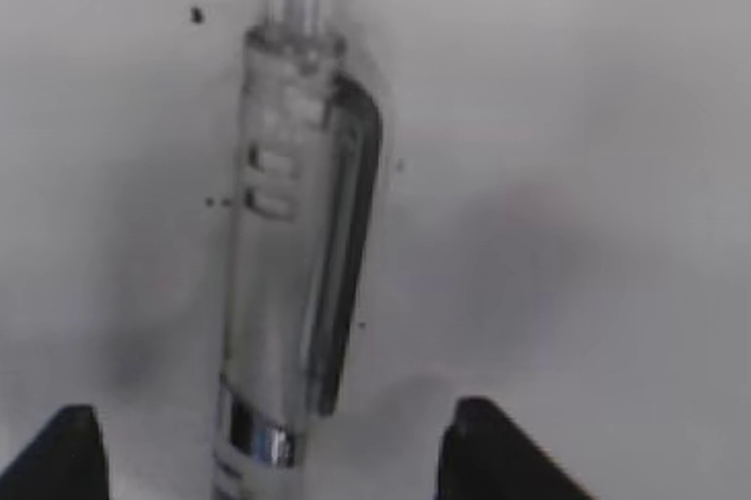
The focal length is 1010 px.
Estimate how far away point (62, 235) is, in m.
0.12
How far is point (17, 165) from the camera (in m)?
0.12
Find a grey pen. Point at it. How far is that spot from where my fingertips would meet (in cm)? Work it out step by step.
Where the fingertips would meet: pixel (266, 432), depth ≈ 12.1 cm
Grey pen: pixel (309, 126), depth ≈ 10.5 cm
Forward = object depth − fingertip depth = 10.5 − 12.1 = -1.6 cm
Right of the fingertips ≈ 0.5 cm
Down from the fingertips ≈ -3.5 cm
Straight-line distance = √(forward² + right² + down²) = √((-1.6)² + 0.5² + (-3.5)²) = 3.9 cm
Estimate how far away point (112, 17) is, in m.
0.11
